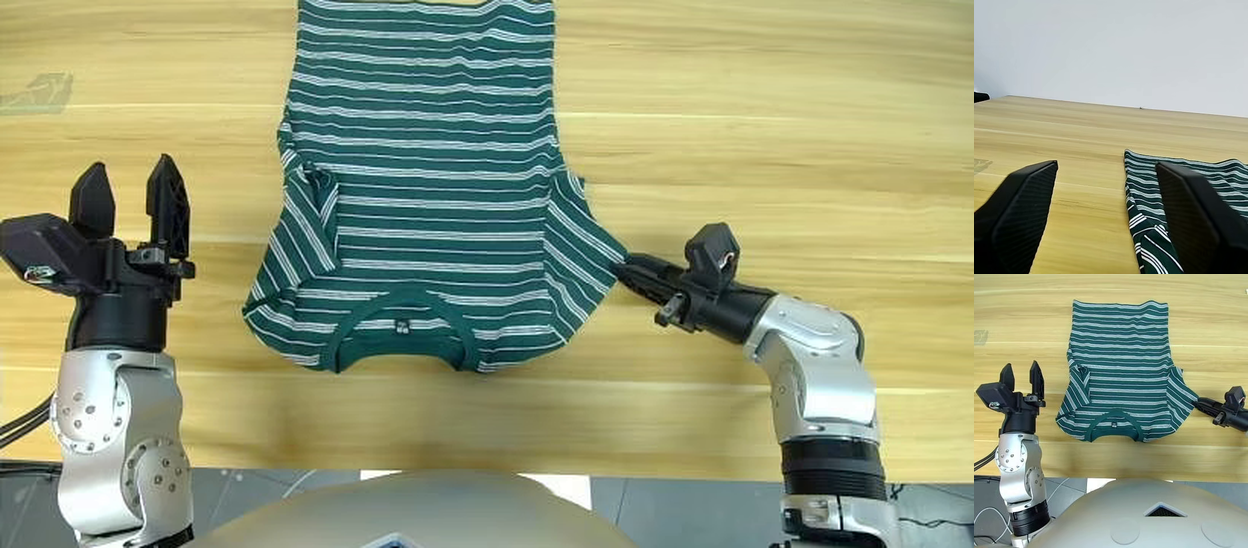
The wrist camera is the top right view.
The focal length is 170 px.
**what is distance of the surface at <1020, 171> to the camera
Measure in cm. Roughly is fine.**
7

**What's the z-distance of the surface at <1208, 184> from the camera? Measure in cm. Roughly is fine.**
7

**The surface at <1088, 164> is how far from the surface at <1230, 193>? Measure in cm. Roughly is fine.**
27

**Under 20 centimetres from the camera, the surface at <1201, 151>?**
No

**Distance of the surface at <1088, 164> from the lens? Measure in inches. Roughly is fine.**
14

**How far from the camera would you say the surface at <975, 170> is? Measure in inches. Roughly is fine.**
11

